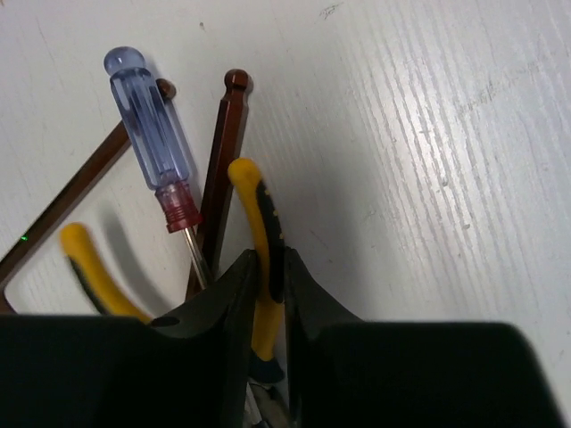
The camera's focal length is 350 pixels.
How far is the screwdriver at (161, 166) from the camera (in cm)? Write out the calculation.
Actual size ≈ 1.7 cm
Edge pixels: (144, 174), (184, 158)
Apparent size = √((184 − 144)² + (174 − 158)²) = 43 px
Depth = focal length × actual size / apparent size = 350 × 1.7 / 43 = 13.8 cm
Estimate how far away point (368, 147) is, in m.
0.133
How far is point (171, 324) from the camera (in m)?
0.071
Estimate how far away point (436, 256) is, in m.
0.135
